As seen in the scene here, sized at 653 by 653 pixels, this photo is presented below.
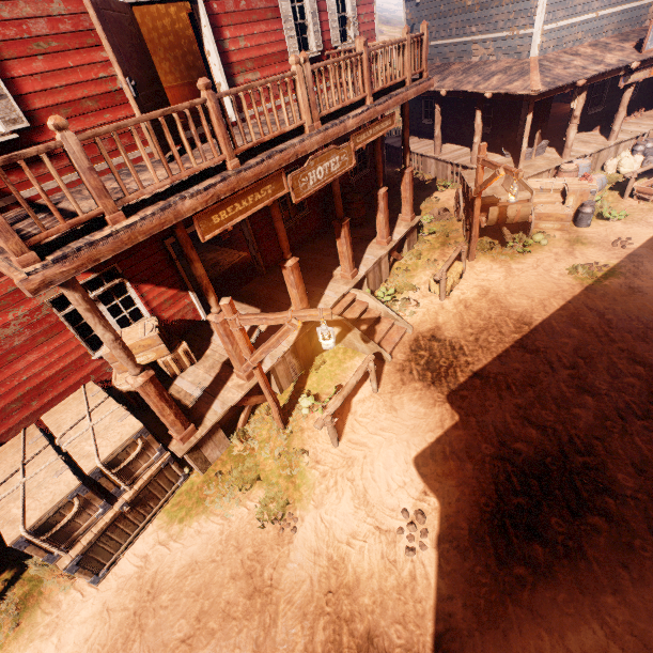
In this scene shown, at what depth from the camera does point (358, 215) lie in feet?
37.6

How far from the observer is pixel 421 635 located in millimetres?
4515

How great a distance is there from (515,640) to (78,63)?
10.7m

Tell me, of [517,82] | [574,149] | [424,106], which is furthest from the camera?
[424,106]

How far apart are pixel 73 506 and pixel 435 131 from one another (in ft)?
58.2

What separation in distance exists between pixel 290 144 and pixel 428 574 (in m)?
6.96

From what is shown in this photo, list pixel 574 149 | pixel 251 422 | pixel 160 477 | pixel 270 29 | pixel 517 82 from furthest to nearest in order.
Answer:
pixel 574 149 > pixel 517 82 > pixel 270 29 > pixel 251 422 > pixel 160 477

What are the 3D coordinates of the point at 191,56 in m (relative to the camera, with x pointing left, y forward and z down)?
(3.67, 9.25, -7.37)

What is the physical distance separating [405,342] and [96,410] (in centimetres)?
666

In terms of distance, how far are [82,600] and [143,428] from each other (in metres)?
2.81

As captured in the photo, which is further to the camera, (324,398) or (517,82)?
(517,82)

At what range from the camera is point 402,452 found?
6418 mm

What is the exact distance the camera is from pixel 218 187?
4.85 meters

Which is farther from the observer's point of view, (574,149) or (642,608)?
(574,149)

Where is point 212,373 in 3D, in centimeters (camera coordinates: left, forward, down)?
(250, 751, 103)

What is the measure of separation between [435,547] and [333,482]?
189 cm

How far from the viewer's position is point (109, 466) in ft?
18.0

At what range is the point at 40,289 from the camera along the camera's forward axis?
3542 millimetres

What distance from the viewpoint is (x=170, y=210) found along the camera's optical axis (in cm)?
439

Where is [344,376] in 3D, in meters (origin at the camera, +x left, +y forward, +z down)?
(-0.43, 8.09, 1.19)

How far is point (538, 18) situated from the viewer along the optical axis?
11490 millimetres

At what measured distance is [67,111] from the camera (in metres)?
5.81

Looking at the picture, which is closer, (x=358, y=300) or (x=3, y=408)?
(x=3, y=408)
